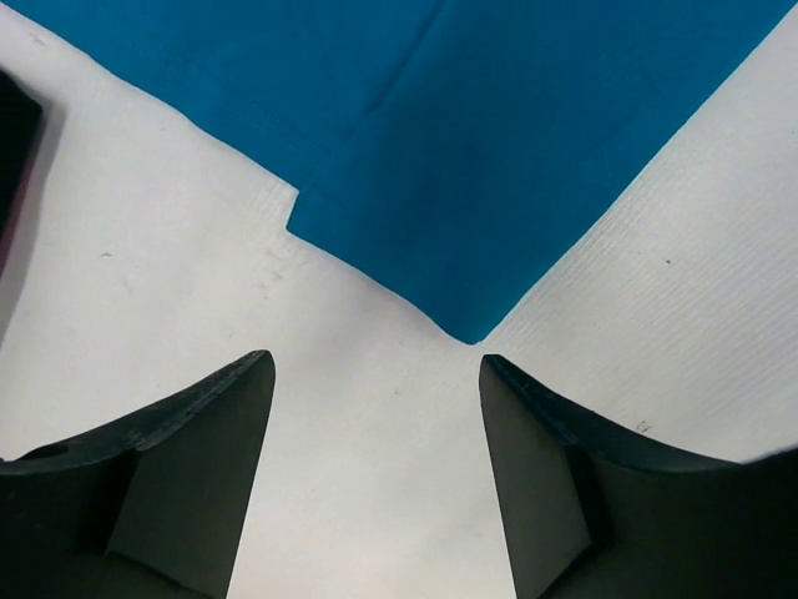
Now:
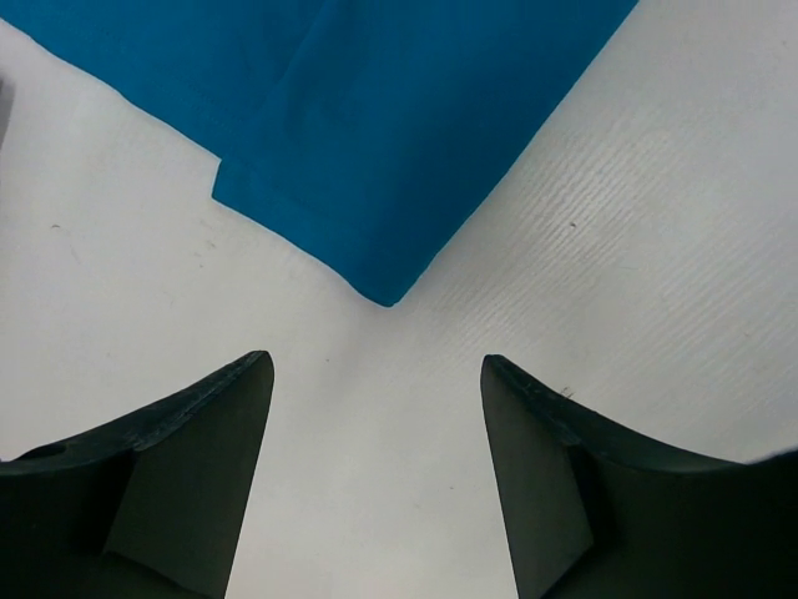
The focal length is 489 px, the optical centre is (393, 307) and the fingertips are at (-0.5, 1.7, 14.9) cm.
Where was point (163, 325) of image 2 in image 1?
[219, 356]
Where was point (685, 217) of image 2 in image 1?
[785, 254]
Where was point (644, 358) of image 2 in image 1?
[727, 393]
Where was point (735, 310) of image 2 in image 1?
out of view
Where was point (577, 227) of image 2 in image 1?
[672, 263]
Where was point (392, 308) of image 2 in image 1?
[474, 346]
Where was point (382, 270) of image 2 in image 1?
[468, 307]
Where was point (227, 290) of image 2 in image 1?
[292, 322]
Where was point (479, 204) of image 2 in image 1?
[574, 239]
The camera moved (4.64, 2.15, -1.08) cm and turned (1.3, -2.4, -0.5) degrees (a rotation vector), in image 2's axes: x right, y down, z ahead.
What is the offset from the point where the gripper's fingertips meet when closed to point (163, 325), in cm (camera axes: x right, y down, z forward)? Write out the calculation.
Match in image 1: (219, 356)
Lens distortion: small
Without the rotation = (219, 356) rotated by (-1.3, 2.4, 0.5) degrees = (241, 365)
Shift in x = 241 - 163 = 78 px
Pixels from centre = 241 - 393 = -152 px
Depth = (focal length * move right - pixels from centre * move ahead) / shift = (489 * 4.64 - (-152) * (-1.08)) / 78 = (2268.96 - 164.16) / 78 = 2104.8 / 78 = 27.0 cm
Right of the camera = (x - centre x) * depth / focal length = (163 - 393) * 27.0 / 489 = -12.7 cm
Down from the camera = (y - centre y) * depth / focal length = (325 - 307) * 27.0 / 489 = 1.0 cm
From the fingertips = (right, down, depth) - fingertips = (-12.7, 1.0, 27.0) - (-0.5, 1.7, 14.9) = (-12.2, -0.7, 12.1) cm
Is that point where the fingertips would close? no
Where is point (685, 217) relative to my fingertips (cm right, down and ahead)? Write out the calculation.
Match in image 1: (785, 254)
Lens distortion: small
Without the rotation = (785, 254) rotated by (-1.3, 2.4, 0.5) degrees = (819, 267)
Shift in x = 819 - 685 = 134 px
Pixels from centre = 819 - 393 = 426 px
Depth = (focal length * move right - pixels from centre * move ahead) / shift = (489 * 4.64 - 426 * (-1.08)) / 134 = (2268.96 - (-460.08)) / 134 = 2729.04 / 134 = 20.4 cm
Right of the camera = (x - centre x) * depth / focal length = (685 - 393) * 20.4 / 489 = 12.2 cm
Down from the camera = (y - centre y) * depth / focal length = (217 - 307) * 20.4 / 489 = -3.8 cm
From the fingertips = (right, down, depth) - fingertips = (12.2, -3.8, 20.4) - (-0.5, 1.7, 14.9) = (12.7, -5.5, 5.5) cm
Is that point where the fingertips would close? no
